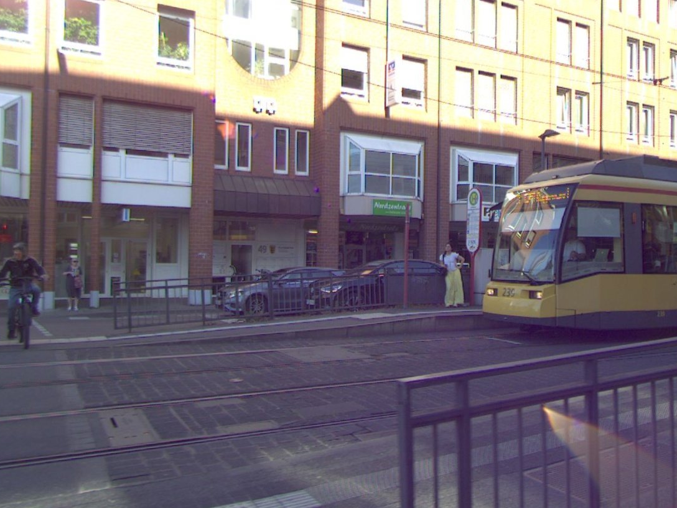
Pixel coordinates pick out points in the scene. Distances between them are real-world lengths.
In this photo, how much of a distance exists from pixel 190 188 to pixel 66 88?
15.6ft

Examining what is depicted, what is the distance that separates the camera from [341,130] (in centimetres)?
2430

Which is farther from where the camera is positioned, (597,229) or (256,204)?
(256,204)

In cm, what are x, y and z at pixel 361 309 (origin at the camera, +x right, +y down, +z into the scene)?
(56, 122, 1405)

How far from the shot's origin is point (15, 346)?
982 cm

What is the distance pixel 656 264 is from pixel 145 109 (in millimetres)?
16681

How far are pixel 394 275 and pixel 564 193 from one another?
487 cm

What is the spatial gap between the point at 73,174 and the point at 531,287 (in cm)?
1549

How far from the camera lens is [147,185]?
69.6 feet

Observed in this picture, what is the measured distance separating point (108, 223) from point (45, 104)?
742 centimetres

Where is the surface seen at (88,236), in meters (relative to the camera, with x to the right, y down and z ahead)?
(-9.33, -0.61, 23.76)

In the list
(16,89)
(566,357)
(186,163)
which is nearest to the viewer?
(566,357)

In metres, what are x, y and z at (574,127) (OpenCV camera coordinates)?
(11.89, -6.09, 29.96)

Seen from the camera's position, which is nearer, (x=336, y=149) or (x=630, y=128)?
(x=336, y=149)

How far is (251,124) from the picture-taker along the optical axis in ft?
77.3

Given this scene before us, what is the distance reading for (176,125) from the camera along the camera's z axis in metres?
21.6

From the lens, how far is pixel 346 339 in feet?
36.8

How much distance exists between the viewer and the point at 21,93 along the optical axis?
19645 millimetres

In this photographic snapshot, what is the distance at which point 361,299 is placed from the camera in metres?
14.3

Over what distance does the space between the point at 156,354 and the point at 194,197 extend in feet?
42.0

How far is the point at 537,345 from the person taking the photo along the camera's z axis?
417 inches

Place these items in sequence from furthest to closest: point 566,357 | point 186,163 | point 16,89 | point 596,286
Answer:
1. point 186,163
2. point 16,89
3. point 596,286
4. point 566,357

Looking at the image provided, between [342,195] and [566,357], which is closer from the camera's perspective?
[566,357]
